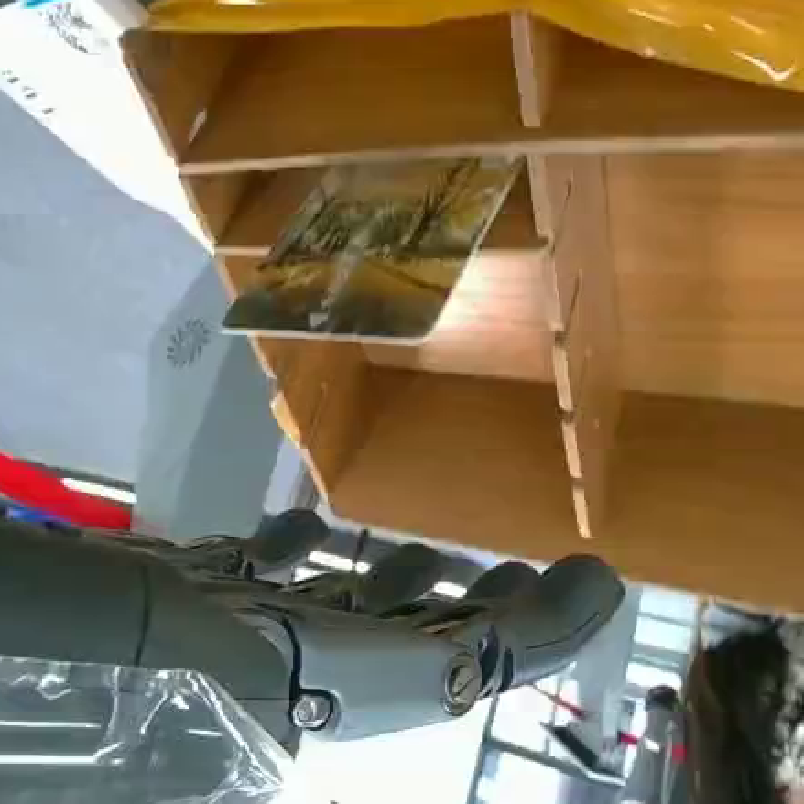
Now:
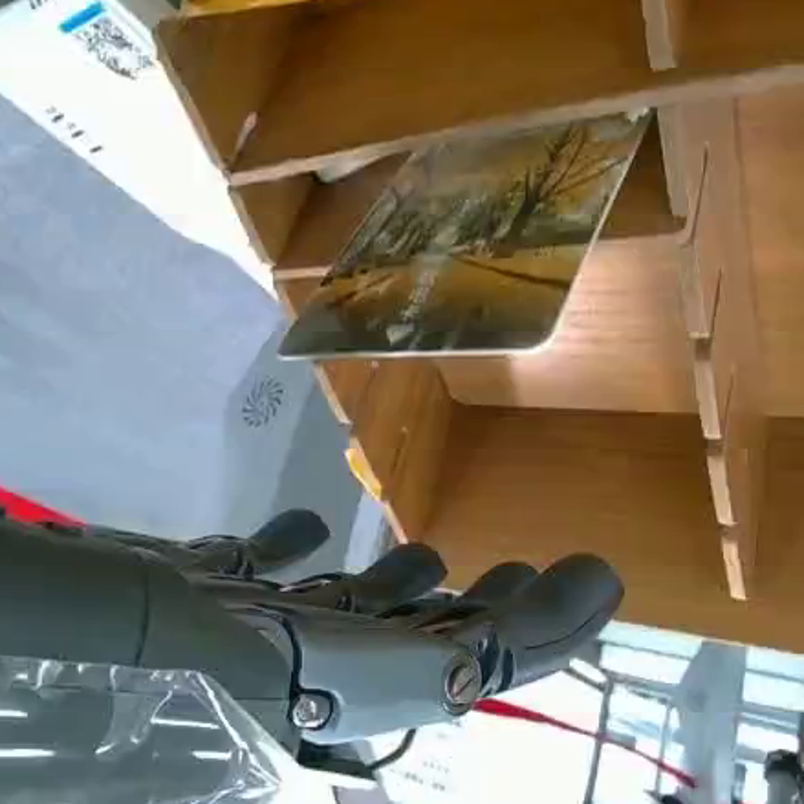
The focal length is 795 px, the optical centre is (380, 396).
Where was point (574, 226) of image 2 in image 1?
[458, 242]
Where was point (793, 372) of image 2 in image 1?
[644, 355]
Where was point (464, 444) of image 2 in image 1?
[372, 401]
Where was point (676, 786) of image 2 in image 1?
[569, 719]
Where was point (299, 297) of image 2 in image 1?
[238, 274]
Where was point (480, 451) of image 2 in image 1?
[388, 407]
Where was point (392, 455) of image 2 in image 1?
[312, 408]
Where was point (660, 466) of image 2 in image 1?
[532, 427]
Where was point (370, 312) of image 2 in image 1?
[297, 299]
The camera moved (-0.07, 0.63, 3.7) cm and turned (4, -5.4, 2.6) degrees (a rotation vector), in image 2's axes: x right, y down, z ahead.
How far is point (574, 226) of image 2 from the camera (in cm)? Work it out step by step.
Same point in image 1: (458, 242)
Lens distortion: small
With the camera's turn undone = (458, 242) rotated by (-4, 5.4, -2.6) degrees = (527, 292)
Disparity in y = 292 − 226 = 66 px
Pixels from centre = 292 − 396 = -104 px
Depth = (focal length × move down − pixels from centre × move ahead) ÷ disparity = (795 × 0.63 − (-104) × 3.7) ÷ 66 = (500.85 − (-384.8)) ÷ 66 = 885.65 ÷ 66 = 13.4 cm
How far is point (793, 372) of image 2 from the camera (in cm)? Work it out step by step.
Same point in image 1: (644, 355)
Lens distortion: small
With the camera's turn undone = (644, 355) rotated by (-4, 5.4, -2.6) degrees = (729, 396)
Disparity in x = 729 − 793 = -64 px
Pixels from centre = 729 − 380 = 349 px
Depth = (focal length × move right − pixels from centre × move ahead) ÷ disparity = (795 × (-0.07) − 349 × 3.7) ÷ (-64) = (-55.65 − 1291.3) ÷ (-64) = -1346.95 ÷ (-64) = 21.0 cm
